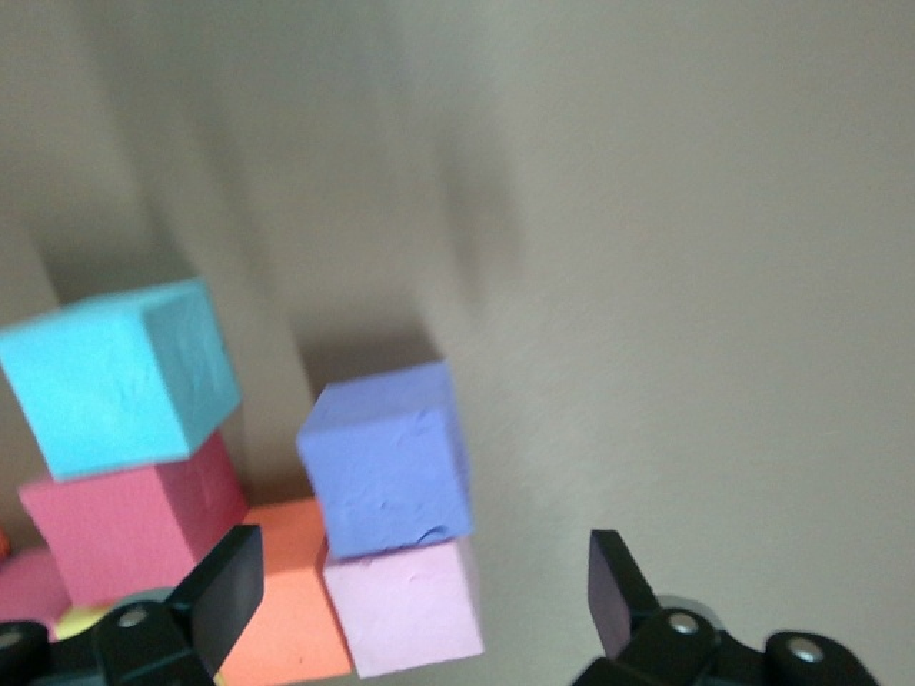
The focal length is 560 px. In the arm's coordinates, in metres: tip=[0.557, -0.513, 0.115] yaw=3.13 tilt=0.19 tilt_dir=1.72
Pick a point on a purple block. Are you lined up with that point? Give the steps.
Purple block: pixel (385, 458)
Spot straight below the gripper: (431, 457)
Gap right in the image ~ -0.019 m
Gap up in the image ~ 0.001 m
Image right, in the arm's axes = (cos(yaw), sin(yaw)) = (cos(3.13), sin(3.13)) = (-1.000, 0.012)
Image up, in the arm's axes = (-sin(yaw), cos(yaw)) = (-0.012, -1.000)
Move = gap right * image right + gap up * image up = -0.019 * (-1.000, 0.012) + 0.001 * (-0.012, -1.000) = (0.019, -0.001) m
New position = tip + move = (0.557, -0.513) + (0.019, -0.001) = (0.576, -0.514) m
Length of the move = sqrt(0.019**2 + (-0.001)**2) = 0.019 m
Lined up (within 0.02 m)? 0.019 < 0.02, so yes
